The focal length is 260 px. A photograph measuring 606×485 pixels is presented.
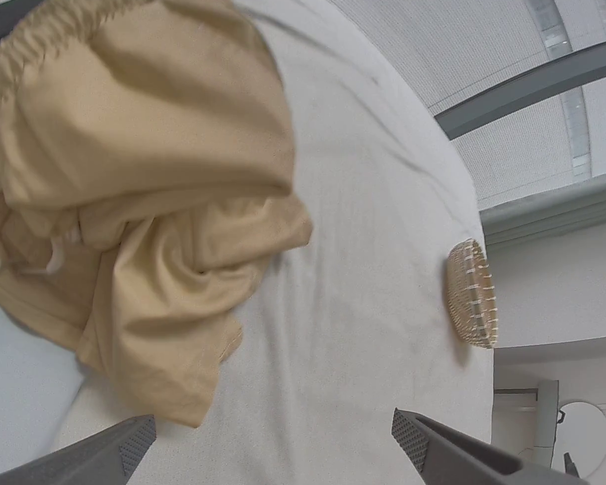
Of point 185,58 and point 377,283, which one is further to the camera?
point 377,283

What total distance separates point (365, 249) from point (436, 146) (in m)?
0.829

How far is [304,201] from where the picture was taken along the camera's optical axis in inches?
12.46

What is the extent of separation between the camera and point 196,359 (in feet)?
0.465

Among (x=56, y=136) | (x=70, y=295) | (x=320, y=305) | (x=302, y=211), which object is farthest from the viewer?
(x=320, y=305)

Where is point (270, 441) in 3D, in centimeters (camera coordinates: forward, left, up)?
(19.0, 2.5, -18.1)

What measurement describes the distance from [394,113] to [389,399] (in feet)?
2.269

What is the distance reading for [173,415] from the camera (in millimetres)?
120

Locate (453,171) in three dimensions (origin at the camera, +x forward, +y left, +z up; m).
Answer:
(1.047, -0.649, 0.321)

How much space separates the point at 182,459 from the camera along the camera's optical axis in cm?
13.6

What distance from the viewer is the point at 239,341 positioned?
7.88 inches

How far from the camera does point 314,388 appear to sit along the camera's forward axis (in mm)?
245

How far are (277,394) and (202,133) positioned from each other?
0.219 m

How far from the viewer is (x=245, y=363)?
0.662ft

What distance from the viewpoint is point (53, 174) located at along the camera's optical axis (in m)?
0.074

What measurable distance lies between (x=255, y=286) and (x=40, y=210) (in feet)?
0.521

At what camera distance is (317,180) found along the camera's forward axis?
1.138 feet

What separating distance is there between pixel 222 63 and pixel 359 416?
36.9 centimetres

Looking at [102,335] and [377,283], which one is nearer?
[102,335]

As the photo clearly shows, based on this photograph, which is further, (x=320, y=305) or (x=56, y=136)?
(x=320, y=305)

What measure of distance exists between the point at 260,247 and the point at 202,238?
52 millimetres

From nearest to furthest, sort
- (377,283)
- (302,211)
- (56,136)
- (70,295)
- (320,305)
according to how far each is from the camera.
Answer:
1. (56,136)
2. (70,295)
3. (302,211)
4. (320,305)
5. (377,283)

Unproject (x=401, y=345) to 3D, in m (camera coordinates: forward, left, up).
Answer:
(0.382, -0.162, -0.159)
